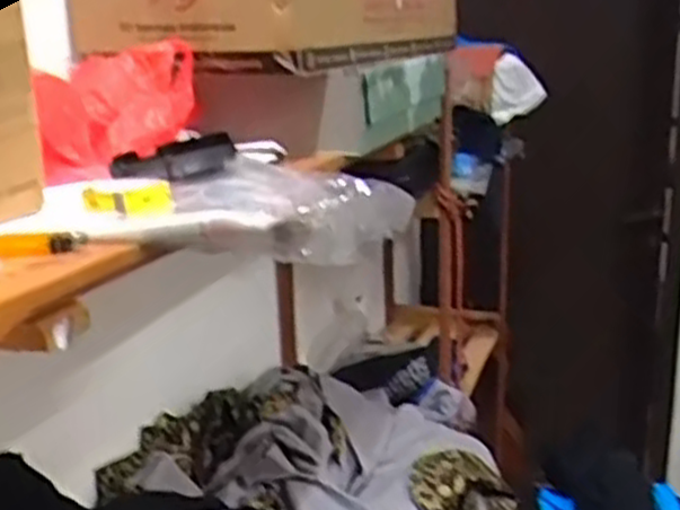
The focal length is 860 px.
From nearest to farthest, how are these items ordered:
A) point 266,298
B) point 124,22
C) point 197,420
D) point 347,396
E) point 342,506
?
point 124,22 → point 342,506 → point 197,420 → point 347,396 → point 266,298

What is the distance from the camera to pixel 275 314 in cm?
158.4

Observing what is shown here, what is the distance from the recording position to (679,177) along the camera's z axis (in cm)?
250.7

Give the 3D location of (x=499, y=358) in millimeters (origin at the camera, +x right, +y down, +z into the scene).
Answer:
(406, 264, 2189)

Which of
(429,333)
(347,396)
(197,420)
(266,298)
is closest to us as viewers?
(197,420)

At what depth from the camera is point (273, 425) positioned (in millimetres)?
1167

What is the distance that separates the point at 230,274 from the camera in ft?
4.62

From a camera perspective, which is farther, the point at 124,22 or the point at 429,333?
the point at 429,333

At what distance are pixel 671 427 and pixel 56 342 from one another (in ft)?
8.03

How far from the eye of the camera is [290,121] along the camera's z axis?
947 mm

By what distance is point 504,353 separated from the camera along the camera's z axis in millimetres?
2251

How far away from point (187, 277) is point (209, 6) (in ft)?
1.60

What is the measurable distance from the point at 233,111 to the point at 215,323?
19.58 inches

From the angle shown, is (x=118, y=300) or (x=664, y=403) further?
(x=664, y=403)

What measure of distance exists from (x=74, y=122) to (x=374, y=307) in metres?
1.48

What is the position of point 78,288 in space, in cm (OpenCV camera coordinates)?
(-16.0, 2.0, 53.1)

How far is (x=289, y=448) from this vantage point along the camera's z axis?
3.786 ft

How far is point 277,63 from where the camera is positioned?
0.91 metres

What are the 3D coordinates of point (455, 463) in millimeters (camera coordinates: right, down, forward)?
(161, 292, 1202)

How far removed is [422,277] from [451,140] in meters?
0.99

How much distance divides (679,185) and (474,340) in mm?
902

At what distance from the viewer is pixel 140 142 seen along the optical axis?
0.85 metres

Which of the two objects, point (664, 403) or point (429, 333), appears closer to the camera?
point (429, 333)
